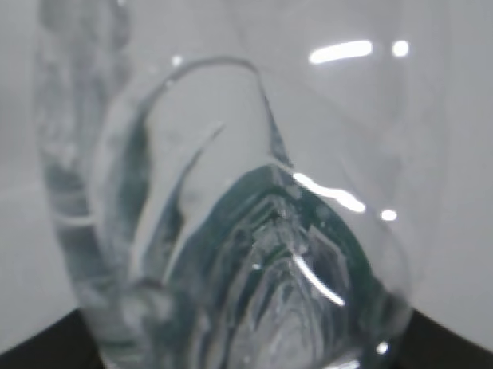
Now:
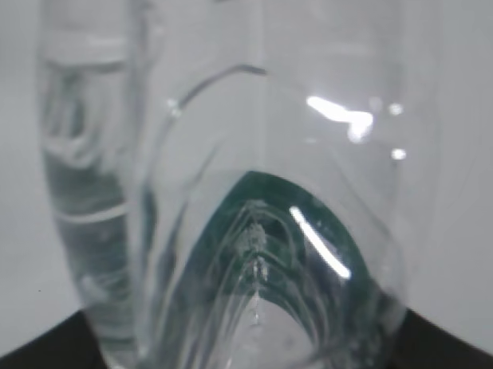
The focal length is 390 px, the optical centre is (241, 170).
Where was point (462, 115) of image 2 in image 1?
out of view
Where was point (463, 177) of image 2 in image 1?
out of view
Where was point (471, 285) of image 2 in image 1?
out of view
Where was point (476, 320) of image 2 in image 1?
out of view
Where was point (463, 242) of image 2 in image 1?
out of view
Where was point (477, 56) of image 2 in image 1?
out of view
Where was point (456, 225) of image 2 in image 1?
out of view
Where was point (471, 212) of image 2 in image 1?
out of view
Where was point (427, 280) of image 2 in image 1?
out of view
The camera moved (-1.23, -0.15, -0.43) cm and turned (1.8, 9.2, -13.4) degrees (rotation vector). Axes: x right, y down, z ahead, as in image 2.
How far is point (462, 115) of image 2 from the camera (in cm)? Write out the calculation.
Match in image 1: out of view, so can't triangulate
Depth ≈ 35.7 cm
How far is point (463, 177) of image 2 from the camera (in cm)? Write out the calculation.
Match in image 1: out of view, so can't triangulate
Depth ≈ 35.3 cm
